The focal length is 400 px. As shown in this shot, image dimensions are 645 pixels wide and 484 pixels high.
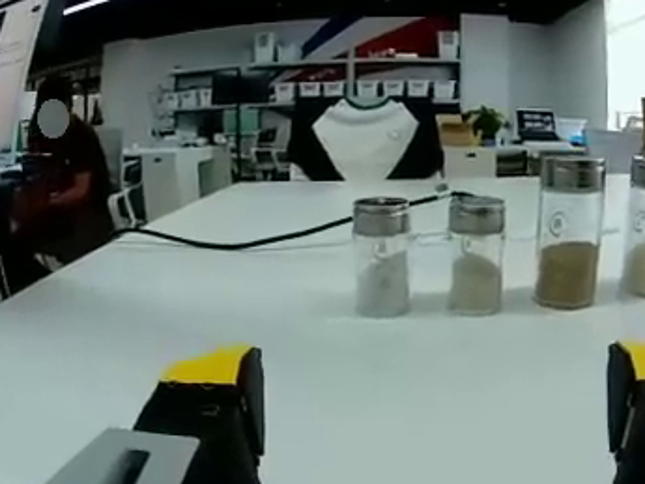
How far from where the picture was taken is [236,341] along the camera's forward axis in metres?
0.291

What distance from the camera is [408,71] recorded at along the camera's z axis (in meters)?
4.727

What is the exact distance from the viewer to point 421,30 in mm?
4634

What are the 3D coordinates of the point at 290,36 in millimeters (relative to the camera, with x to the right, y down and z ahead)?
(-584, -2796, 4987)

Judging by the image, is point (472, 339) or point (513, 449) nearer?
point (513, 449)

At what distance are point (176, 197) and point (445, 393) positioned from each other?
3282 millimetres

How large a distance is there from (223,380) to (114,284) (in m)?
0.359

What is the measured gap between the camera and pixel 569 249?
0.263 m

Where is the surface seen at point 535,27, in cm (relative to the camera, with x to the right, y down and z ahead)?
(283.2, -297.8, 426.0)

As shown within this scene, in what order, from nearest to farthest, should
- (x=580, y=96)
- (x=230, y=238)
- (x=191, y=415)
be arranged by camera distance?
(x=191, y=415)
(x=230, y=238)
(x=580, y=96)

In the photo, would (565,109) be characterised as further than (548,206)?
Yes

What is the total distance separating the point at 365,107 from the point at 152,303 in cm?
102.0

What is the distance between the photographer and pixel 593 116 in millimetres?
3524

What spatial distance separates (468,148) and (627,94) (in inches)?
79.93

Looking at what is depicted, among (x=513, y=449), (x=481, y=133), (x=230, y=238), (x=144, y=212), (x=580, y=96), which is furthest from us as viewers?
(x=580, y=96)

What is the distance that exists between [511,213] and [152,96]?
5880mm

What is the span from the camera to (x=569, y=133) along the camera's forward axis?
2.894 metres

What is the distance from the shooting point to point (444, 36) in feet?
14.815

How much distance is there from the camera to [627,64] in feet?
8.911

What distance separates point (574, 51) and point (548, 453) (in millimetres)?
5245

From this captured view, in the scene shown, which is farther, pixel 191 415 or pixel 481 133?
pixel 481 133

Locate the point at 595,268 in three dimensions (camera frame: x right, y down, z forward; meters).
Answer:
(0.219, 0.029, 0.266)

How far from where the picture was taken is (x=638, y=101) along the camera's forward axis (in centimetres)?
263.7
